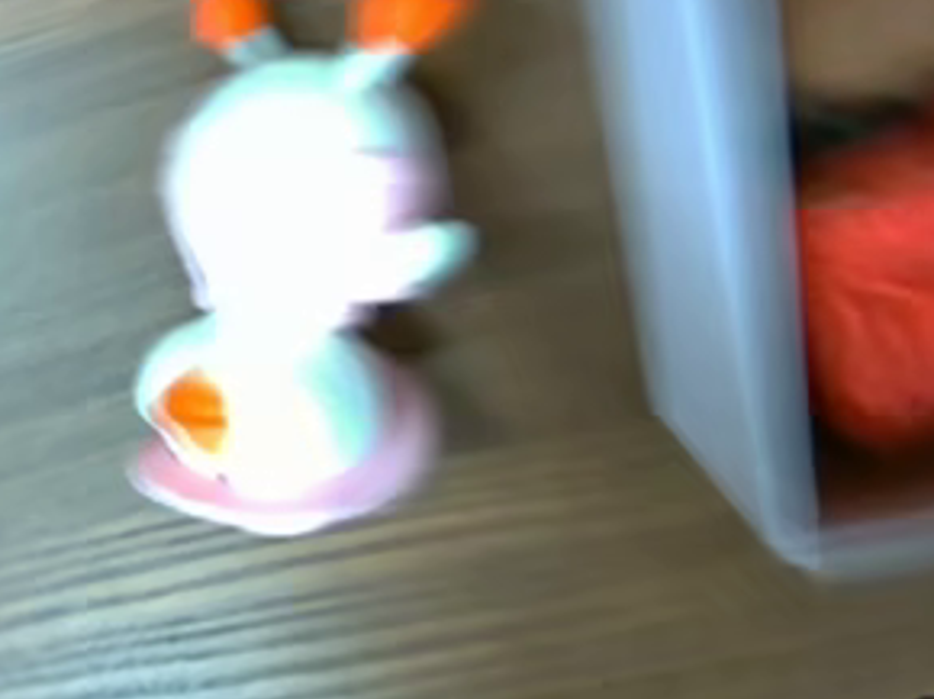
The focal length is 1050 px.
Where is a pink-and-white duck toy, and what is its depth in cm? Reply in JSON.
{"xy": [291, 420], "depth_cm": 21.4}
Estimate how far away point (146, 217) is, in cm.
25.0
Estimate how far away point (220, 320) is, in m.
0.220
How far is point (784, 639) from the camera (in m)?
0.282
